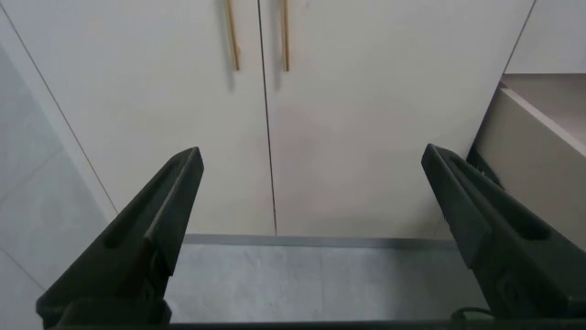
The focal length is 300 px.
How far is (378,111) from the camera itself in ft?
1.693

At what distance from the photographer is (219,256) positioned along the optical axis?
797 millimetres

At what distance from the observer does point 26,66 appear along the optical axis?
19.10 inches

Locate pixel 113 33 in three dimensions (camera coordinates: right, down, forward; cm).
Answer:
(-27.3, -20.1, 44.5)

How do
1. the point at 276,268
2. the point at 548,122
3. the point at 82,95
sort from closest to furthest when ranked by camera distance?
the point at 548,122 → the point at 82,95 → the point at 276,268

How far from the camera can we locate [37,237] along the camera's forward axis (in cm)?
53.3

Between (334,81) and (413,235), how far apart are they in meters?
0.448

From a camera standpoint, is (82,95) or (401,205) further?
(401,205)

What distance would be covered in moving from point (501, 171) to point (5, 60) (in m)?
0.839

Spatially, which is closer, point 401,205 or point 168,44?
point 168,44

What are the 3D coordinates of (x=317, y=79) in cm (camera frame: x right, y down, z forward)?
(3.9, -14.2, 48.3)

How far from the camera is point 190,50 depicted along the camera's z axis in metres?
0.458

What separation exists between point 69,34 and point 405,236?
77.2cm

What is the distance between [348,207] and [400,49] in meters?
0.348

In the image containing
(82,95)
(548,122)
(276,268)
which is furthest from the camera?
(276,268)

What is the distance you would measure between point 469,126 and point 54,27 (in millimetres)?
701

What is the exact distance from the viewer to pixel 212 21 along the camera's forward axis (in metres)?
0.431

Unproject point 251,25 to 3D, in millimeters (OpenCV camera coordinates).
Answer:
(-62, -207, 433)

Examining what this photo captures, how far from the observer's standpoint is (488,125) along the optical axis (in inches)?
21.03

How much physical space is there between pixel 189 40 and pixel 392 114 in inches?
13.87

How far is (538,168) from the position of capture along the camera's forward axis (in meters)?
0.413

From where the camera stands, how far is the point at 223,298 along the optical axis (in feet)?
2.349
